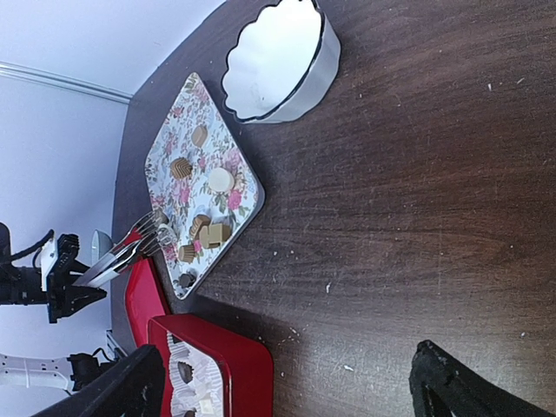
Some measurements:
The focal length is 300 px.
**Question:** If the flowered tray located at (x=186, y=199) were knocked straight sideways toward the farther of the photo's left and right edges, which edge would it head for, left or right?
**Answer:** right

**Question:** If I push the flowered tray located at (x=186, y=199) from its left side, will it move toward the centre or away from the centre of the photo?
**Answer:** toward the centre

